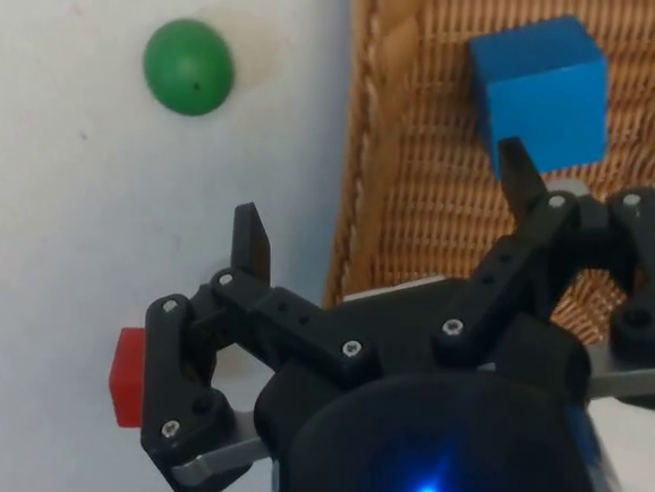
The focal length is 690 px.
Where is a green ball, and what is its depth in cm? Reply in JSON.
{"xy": [187, 59], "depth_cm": 31.6}
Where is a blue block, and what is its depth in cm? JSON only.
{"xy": [539, 73], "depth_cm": 29.0}
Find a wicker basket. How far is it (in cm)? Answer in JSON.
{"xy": [424, 212], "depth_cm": 39.8}
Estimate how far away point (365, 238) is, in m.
0.370
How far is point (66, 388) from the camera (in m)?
0.521
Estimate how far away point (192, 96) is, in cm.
32.5
